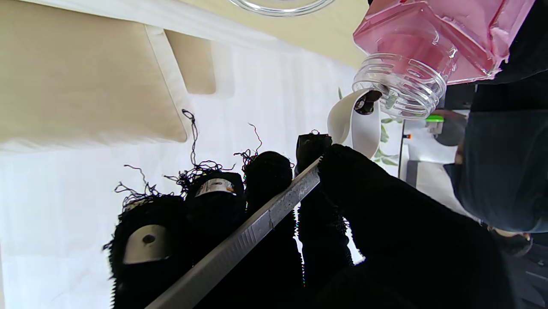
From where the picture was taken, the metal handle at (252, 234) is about 7 cm away.
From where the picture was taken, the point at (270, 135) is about 60 cm away.
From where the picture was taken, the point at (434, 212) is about 6 cm away.
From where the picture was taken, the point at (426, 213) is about 6 cm away.
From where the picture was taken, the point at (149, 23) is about 42 cm away.
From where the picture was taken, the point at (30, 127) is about 32 cm away.
